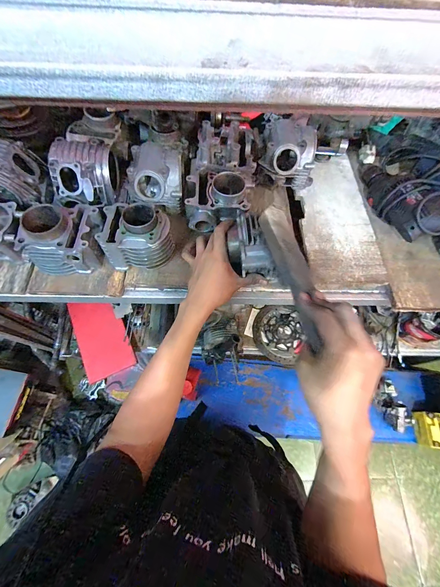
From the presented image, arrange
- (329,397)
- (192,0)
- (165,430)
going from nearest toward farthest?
1. (192,0)
2. (329,397)
3. (165,430)

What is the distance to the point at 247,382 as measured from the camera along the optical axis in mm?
987

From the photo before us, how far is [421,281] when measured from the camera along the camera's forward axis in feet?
1.65

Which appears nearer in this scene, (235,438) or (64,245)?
(64,245)

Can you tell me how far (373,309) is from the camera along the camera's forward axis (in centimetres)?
105.7

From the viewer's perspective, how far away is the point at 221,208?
0.50 metres

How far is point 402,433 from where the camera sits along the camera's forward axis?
89.7 cm

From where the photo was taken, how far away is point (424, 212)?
48.3 centimetres

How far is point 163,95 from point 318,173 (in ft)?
1.89

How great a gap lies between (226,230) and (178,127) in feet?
0.88

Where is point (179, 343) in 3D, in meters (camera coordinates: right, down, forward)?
(-0.066, 0.082, 0.420)

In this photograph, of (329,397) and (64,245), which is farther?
(64,245)

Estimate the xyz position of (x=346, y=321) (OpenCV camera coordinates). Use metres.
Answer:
(0.133, 0.030, 0.273)

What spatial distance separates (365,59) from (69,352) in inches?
44.14

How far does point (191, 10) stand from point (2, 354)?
5.348 ft

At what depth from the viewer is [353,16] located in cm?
13.8

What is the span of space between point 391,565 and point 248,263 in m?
1.63

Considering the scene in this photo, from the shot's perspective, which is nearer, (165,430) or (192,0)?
(192,0)

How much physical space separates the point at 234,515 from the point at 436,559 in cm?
146.4

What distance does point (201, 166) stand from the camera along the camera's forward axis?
0.55m

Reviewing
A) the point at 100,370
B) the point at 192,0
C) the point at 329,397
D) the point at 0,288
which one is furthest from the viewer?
the point at 100,370

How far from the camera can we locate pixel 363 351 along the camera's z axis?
260mm

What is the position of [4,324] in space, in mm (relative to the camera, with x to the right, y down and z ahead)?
(-684, 98, 819)
